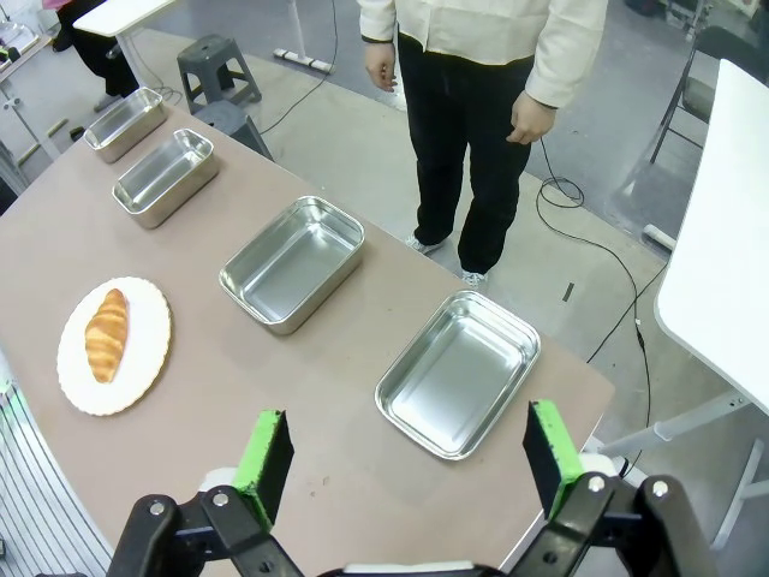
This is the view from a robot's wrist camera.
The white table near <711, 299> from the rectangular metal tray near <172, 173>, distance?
97.5 cm
